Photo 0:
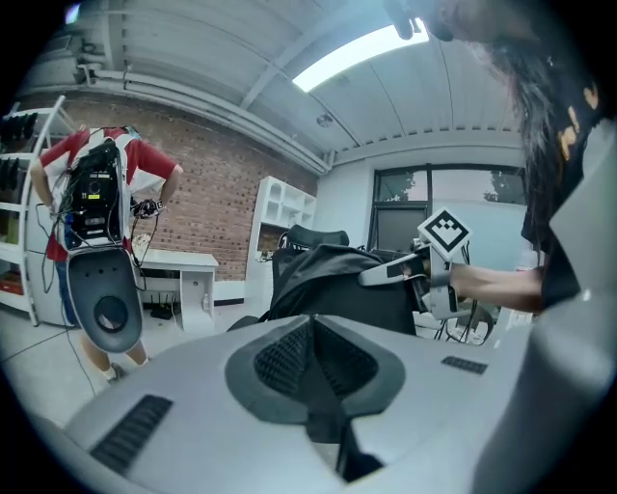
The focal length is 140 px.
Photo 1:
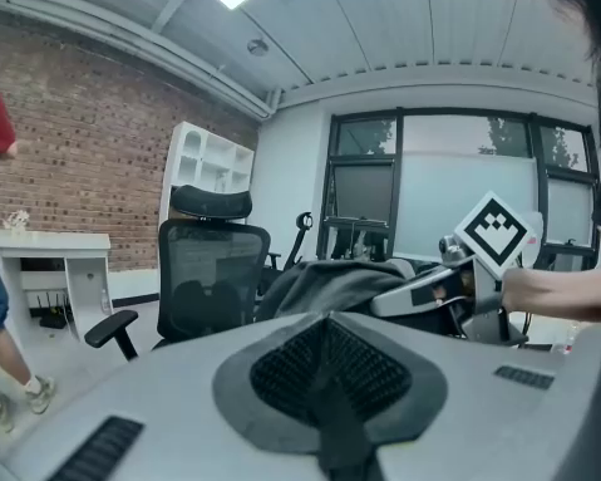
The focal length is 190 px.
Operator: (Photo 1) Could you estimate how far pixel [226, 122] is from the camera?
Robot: about 2.15 m
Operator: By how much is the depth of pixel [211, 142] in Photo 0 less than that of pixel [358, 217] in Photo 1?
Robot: 0.79 m
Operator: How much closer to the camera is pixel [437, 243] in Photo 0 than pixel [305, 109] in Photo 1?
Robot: 1.99 m
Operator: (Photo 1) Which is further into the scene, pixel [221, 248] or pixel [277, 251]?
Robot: pixel [277, 251]
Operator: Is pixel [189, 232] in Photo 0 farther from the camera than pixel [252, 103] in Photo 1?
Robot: no
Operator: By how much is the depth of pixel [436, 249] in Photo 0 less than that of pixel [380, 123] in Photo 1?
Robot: 1.77 m
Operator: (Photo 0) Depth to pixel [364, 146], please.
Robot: about 2.06 m
